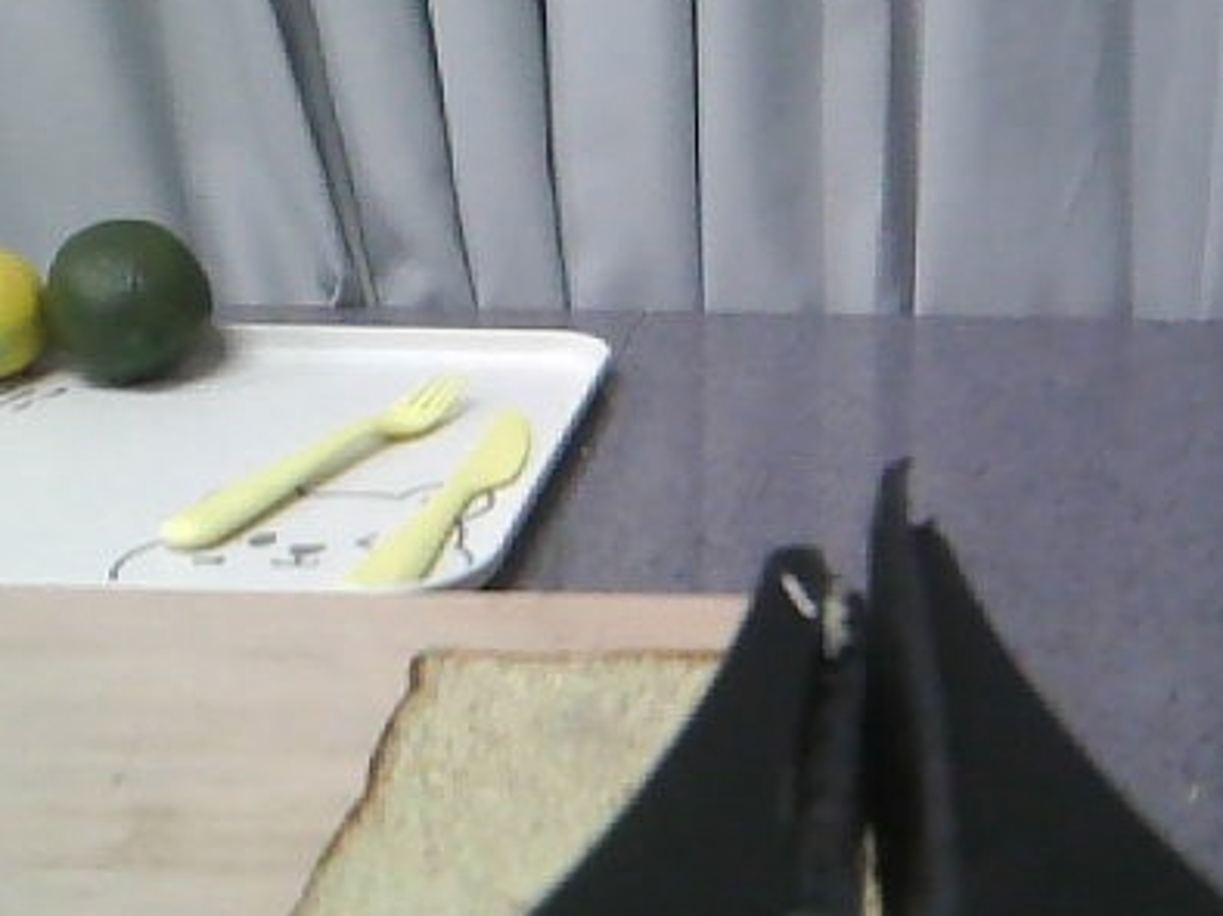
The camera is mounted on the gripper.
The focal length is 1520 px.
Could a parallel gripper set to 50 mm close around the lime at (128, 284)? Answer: no
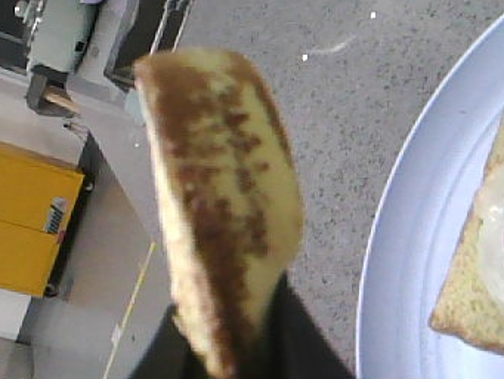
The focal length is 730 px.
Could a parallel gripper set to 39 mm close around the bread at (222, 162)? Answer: yes
